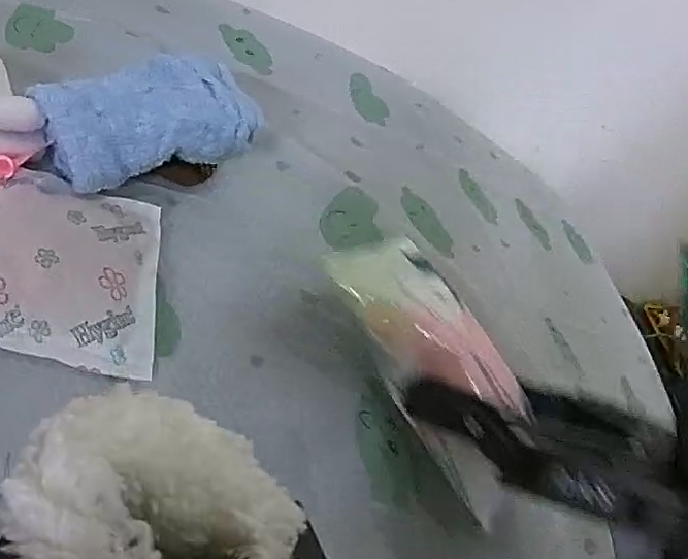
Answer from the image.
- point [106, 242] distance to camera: 245 millimetres.
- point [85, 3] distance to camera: 404 millimetres.
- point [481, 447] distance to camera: 242 millimetres.
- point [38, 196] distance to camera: 240 millimetres.
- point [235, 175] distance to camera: 356 millimetres.
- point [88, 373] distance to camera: 212 millimetres.
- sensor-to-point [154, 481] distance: 103 millimetres.
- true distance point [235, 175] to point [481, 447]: 205 millimetres.
